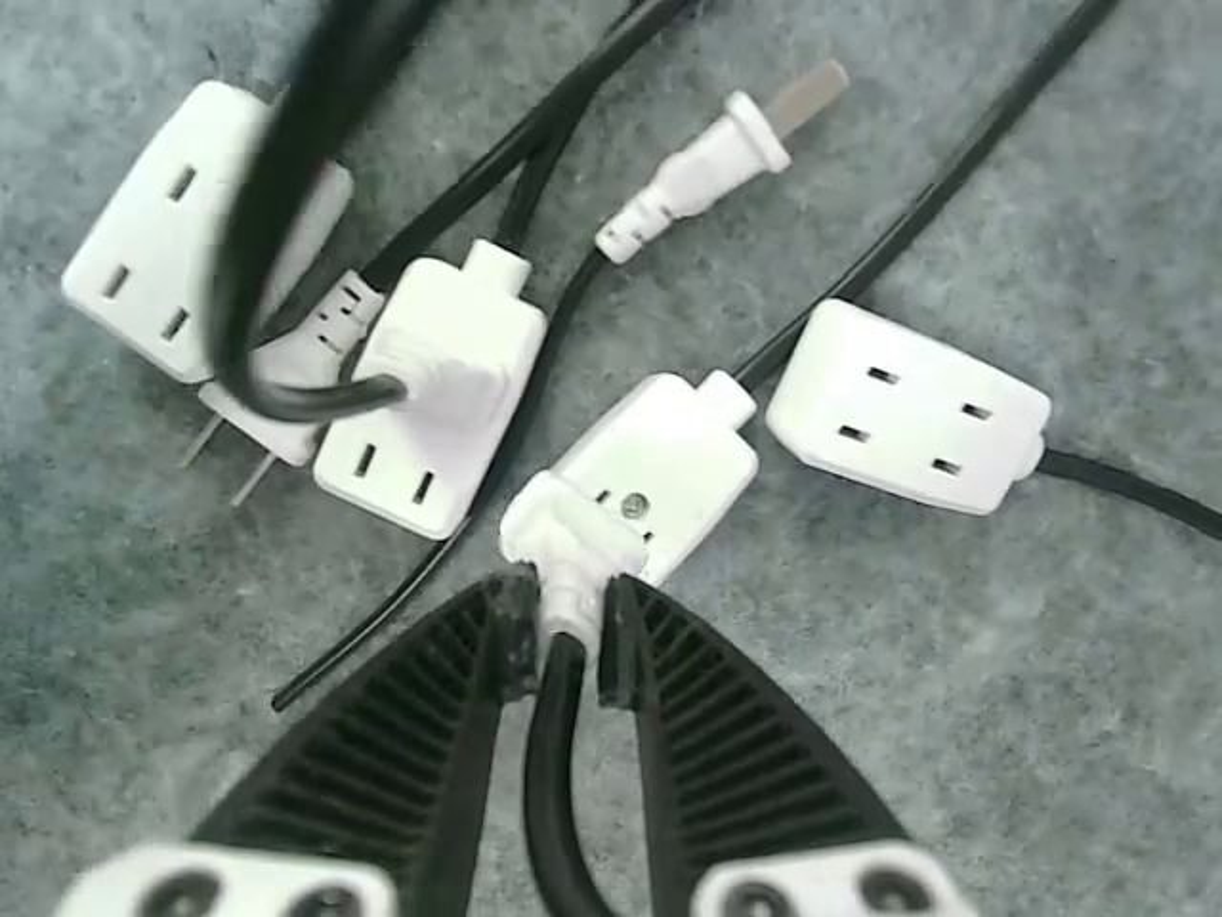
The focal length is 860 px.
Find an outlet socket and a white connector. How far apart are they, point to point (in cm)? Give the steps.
Outlet socket: pixel (905, 409), depth ≈ 16.3 cm
White connector: pixel (640, 469), depth ≈ 16.8 cm
Offset across the image ≈ 5.1 cm
Depth offset = 16.8 - 16.3 = 0.5 cm
Distance = √(offset across the image² + depth offset²) = √(5.1² + 0.5²) = 5.1 cm
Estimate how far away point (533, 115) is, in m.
0.163
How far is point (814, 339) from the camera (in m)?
0.166
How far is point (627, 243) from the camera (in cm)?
16.7
